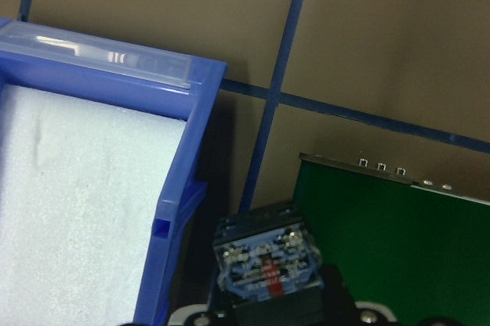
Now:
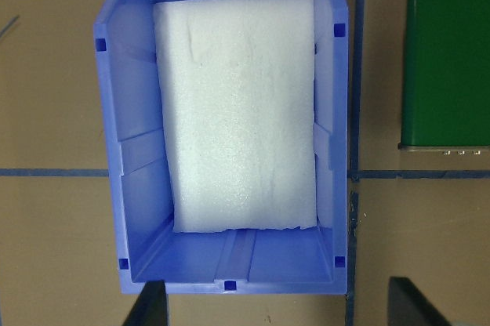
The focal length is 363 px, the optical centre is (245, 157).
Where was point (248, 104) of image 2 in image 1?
[90, 236]
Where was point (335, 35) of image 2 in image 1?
[156, 233]
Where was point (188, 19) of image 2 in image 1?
[40, 115]
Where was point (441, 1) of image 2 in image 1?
[334, 189]
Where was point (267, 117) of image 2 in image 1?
[110, 257]
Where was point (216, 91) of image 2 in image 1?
[54, 210]
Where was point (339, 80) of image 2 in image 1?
[147, 290]
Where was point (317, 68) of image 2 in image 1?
hidden
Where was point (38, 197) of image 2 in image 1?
out of view
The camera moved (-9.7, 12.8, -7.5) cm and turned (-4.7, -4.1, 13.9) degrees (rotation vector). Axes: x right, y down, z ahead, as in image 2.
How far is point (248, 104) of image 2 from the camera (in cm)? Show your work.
Same point in image 1: (90, 236)
Lens distortion: small
Corrected for the turn = (90, 236) rotated by (4.7, 4.1, -13.9) degrees = (141, 234)
Parallax in y = 234 - 104 = 130 px
Pixels from centre = 234 - 157 = 77 px
Depth = (focal length * move down - pixels from centre * move ahead) / parallax = (363 * 12.8 - 77 * (-7.5)) / 130 = (4646.4 - (-577.5)) / 130 = 5223.9 / 130 = 40.2 cm
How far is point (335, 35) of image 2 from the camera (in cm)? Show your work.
Same point in image 1: (156, 233)
Lens distortion: small
Corrected for the turn = (156, 233) rotated by (4.7, 4.1, -13.9) degrees = (201, 217)
Parallax in y = 217 - 35 = 182 px
Pixels from centre = 217 - 157 = 60 px
Depth = (focal length * move down - pixels from centre * move ahead) / parallax = (363 * 12.8 - 60 * (-7.5)) / 182 = (4646.4 - (-450)) / 182 = 5096.4 / 182 = 28.0 cm
